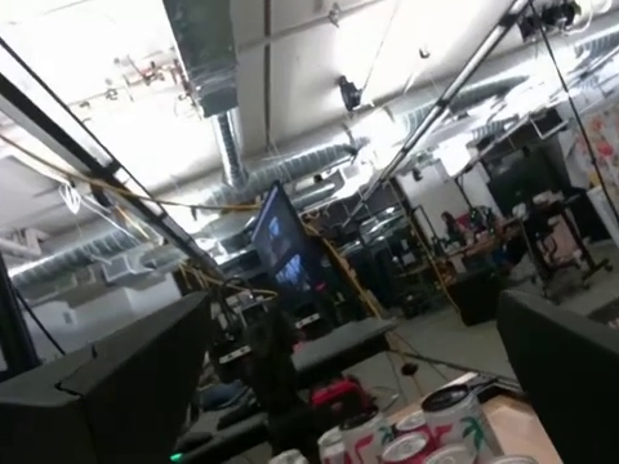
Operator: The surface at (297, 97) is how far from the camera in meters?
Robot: ~4.11 m
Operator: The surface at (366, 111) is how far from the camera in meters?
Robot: ~4.94 m
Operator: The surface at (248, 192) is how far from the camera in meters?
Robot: ~4.80 m
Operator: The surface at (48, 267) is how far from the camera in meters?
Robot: ~4.47 m
